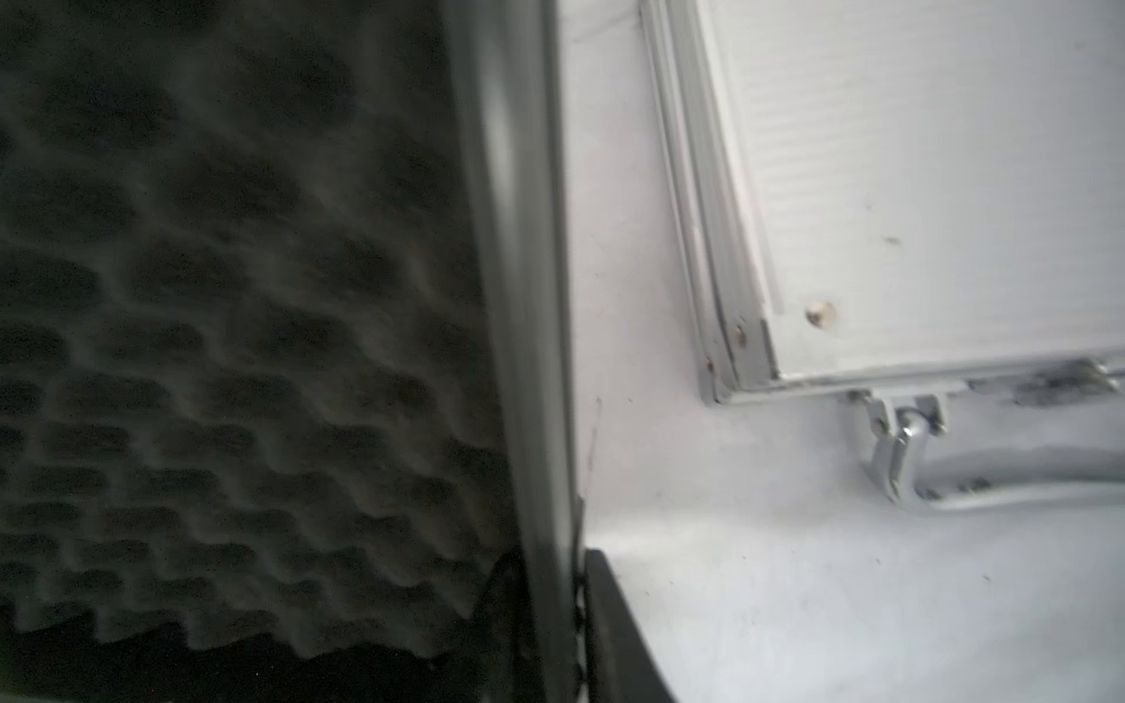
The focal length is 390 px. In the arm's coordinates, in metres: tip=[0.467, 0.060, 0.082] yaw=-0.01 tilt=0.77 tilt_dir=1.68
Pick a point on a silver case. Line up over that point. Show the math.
Silver case: at (943, 183)
Spot straight below the gripper: (553, 575)
Gap right in the picture ≈ 0.107 m
Gap up in the picture ≈ 0.094 m
Picture right, in the arm's axes = (cos(yaw), sin(yaw)) = (cos(-0.01), sin(-0.01)) = (1.000, -0.010)
Picture up, in the arm's axes = (-sin(yaw), cos(yaw)) = (0.010, 1.000)
Move = gap right × picture right + gap up × picture up = 0.107 × (1.000, -0.010) + 0.094 × (0.010, 1.000) = (0.108, 0.093) m
New position = tip + move = (0.467, 0.060) + (0.108, 0.093) = (0.575, 0.153) m
Length of the move = √(0.108² + 0.093²) = 0.143 m
Lined up before the move (within 0.02 m)? 0.143 ≥ 0.02, so no
